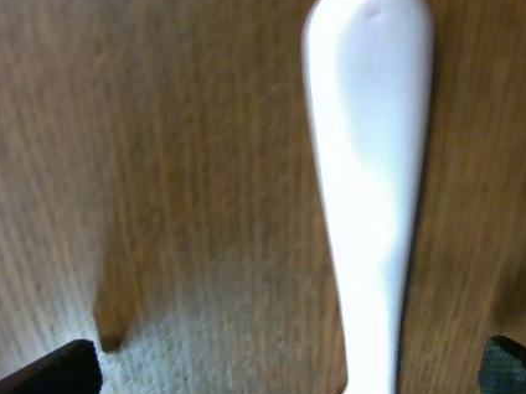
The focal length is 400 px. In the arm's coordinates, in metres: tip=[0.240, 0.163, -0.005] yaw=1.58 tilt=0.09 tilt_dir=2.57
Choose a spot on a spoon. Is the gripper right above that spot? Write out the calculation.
Spoon: pixel (367, 35)
Going straight down, the gripper lands at: (287, 339)
Error right in the image ≈ 0.014 m
Error up in the image ≈ 0.071 m
Image right, in the arm's axes = (cos(yaw), sin(yaw)) = (cos(1.58), sin(1.58)) = (-0.009, 1.000)
Image up, in the arm's axes = (-sin(yaw), cos(yaw)) = (-1.000, -0.009)
Move = error right × image right + error up × image up = 0.014 × (-0.009, 1.000) + 0.071 × (-1.000, -0.009) = (-0.071, 0.013) m
Target = tip + move = (0.240, 0.163) + (-0.071, 0.013) = (0.169, 0.176) m
Length of the move = √((-0.071)² + 0.013²) = 0.072 m
Lined up (within 0.02 m)? 0.072 ≥ 0.02, so no
